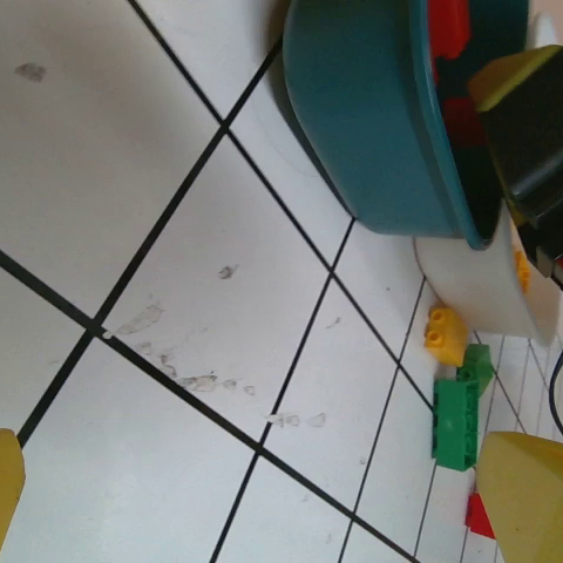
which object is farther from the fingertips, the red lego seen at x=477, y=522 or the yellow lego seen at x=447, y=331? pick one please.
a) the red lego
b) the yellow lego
a
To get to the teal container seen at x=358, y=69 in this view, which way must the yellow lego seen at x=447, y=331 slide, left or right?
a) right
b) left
b
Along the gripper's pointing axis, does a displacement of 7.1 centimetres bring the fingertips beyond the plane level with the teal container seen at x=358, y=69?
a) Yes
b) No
b
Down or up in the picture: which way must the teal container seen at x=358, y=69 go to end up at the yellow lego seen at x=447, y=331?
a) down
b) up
a
